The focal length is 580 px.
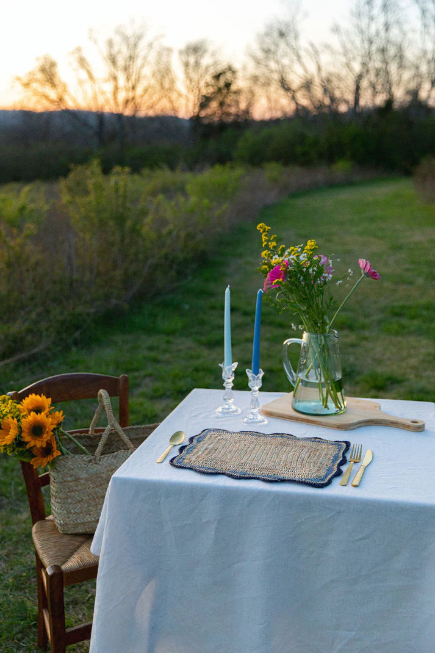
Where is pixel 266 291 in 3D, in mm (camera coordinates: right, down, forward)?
(145, -103, 1707)

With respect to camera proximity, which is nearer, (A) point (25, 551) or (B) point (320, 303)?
(B) point (320, 303)

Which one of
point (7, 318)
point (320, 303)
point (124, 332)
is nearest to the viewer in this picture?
point (320, 303)

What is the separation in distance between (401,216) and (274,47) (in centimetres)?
2178

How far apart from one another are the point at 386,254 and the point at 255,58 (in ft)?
79.1

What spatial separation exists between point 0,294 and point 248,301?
3436mm

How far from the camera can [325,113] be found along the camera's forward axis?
31.7 m

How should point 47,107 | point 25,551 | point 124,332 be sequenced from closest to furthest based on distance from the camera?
point 25,551, point 124,332, point 47,107

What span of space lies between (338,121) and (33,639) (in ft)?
104

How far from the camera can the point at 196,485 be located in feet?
4.78

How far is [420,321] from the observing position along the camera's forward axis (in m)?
6.61

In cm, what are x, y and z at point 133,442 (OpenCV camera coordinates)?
(-32, 44, 220)

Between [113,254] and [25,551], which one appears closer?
[25,551]

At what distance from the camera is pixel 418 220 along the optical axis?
13.3m

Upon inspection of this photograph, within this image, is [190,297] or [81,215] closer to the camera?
[81,215]

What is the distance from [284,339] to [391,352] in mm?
1105

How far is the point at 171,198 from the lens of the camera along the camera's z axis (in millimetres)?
12312

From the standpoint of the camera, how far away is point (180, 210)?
873 cm

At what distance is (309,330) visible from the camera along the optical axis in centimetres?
179

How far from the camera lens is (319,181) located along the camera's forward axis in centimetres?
2369

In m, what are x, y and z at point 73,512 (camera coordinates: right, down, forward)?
(-0.49, 0.63, 1.98)

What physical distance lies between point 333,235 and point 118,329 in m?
7.12

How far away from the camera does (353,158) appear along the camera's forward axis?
27.9m
